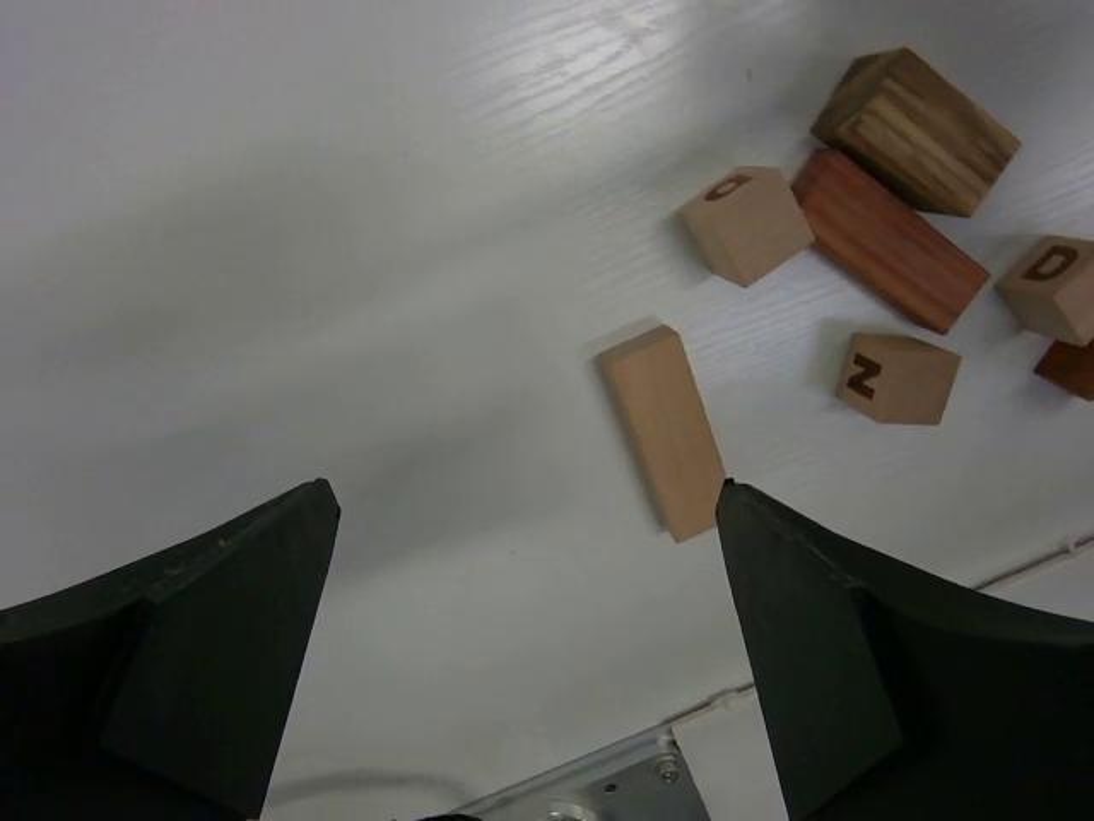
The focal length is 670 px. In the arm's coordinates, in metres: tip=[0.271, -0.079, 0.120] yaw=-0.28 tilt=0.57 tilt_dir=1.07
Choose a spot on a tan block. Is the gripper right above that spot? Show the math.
Tan block: pixel (1046, 289)
Where the gripper would land: (492, 365)
Error right in the image: about 0.216 m
Error up in the image: about 0.027 m
Image right, in the arm's axes = (cos(yaw), sin(yaw)) = (cos(-0.28), sin(-0.28)) = (0.961, -0.276)
Image up, in the arm's axes = (-sin(yaw), cos(yaw)) = (0.276, 0.961)
Move = error right * image right + error up * image up = 0.216 * (0.961, -0.276) + 0.027 * (0.276, 0.961) = (0.215, -0.034) m
Target = tip + move = (0.271, -0.079) + (0.215, -0.034) = (0.486, -0.113) m
Distance to move = sqrt(0.215^2 + (-0.034)^2) = 0.218 m
Lined up (within 0.02 m)? 0.218 >= 0.02, so no
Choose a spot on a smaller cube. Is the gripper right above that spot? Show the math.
Smaller cube: pixel (746, 223)
Where the gripper would land: (492, 365)
Error right in the image: about 0.085 m
Error up in the image: about 0.054 m
Image right, in the arm's axes = (cos(yaw), sin(yaw)) = (cos(-0.28), sin(-0.28)) = (0.961, -0.276)
Image up, in the arm's axes = (-sin(yaw), cos(yaw)) = (0.276, 0.961)
Move = error right * image right + error up * image up = 0.085 * (0.961, -0.276) + 0.054 * (0.276, 0.961) = (0.097, 0.028) m
Target = tip + move = (0.271, -0.079) + (0.097, 0.028) = (0.368, -0.051) m
Distance to move = sqrt(0.097^2 + 0.028^2) = 0.101 m
Lined up (within 0.02 m)? 0.101 >= 0.02, so no
